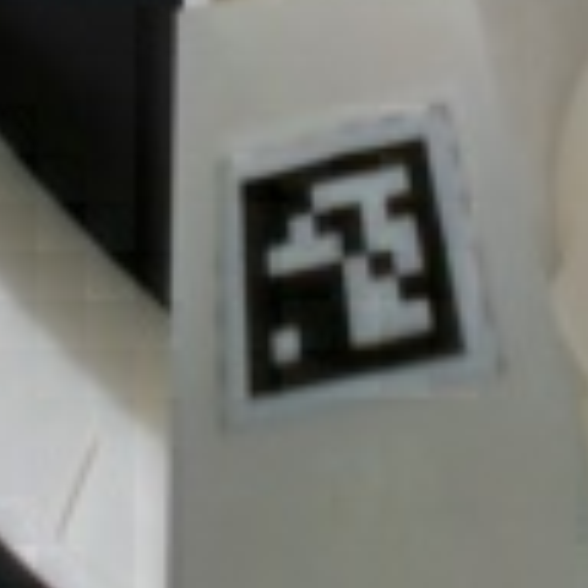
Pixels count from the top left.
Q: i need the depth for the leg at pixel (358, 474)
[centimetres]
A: Maybe 8 cm.
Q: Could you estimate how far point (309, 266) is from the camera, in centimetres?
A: It's 10 cm away.
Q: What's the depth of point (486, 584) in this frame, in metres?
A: It's about 0.08 m away.
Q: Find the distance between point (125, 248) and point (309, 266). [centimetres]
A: The distance is about 8 cm.
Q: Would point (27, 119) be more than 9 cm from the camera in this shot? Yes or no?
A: yes
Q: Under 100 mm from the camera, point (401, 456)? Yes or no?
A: yes
